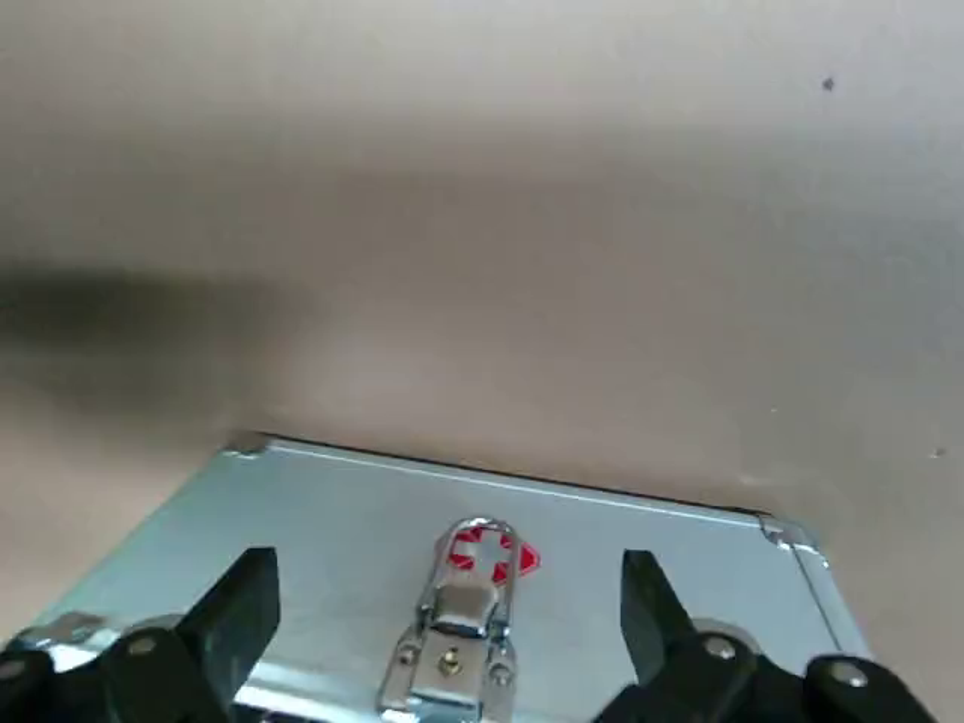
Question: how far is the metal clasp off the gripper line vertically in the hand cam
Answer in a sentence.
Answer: In the gripper's frame, the metal clasp sits relative to its pointing line, up or down, at 0.024 meters down.

